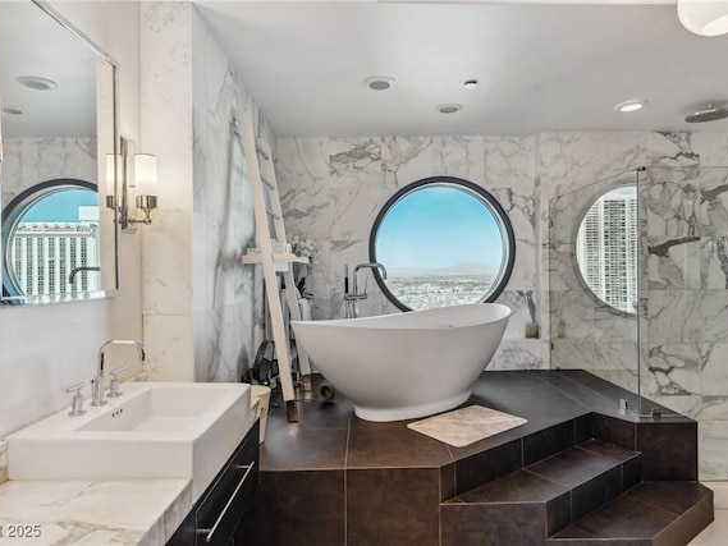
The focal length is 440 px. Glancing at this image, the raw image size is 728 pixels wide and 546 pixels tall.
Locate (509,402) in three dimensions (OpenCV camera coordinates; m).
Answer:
(0.97, 0.85, 2.91)

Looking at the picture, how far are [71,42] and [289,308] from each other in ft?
6.65

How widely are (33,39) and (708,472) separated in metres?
3.77

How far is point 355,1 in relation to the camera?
2031mm

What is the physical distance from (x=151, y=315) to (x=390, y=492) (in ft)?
4.33

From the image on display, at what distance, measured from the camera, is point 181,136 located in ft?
6.70

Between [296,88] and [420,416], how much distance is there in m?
2.22

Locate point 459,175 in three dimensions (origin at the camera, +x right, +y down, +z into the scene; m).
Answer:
(0.87, -0.88, 4.00)

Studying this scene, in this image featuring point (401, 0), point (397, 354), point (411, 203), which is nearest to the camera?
point (401, 0)

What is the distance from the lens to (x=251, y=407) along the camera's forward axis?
1.83 meters

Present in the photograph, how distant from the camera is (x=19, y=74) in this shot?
4.42 feet

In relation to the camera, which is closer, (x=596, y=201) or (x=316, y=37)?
(x=316, y=37)

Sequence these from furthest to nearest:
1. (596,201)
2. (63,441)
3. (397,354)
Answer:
(596,201) → (397,354) → (63,441)

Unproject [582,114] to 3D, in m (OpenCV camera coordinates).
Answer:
(1.70, -1.23, 3.41)

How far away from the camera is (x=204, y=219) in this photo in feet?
7.16

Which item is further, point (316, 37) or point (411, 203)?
point (411, 203)

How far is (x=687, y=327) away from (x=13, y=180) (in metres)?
3.75

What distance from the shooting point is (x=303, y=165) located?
3.98 metres

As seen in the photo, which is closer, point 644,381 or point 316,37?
point 316,37

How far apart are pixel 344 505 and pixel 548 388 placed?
1.99 m

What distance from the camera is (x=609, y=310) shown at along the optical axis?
327 centimetres

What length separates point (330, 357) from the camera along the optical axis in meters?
2.44

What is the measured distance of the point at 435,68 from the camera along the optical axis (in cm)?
264
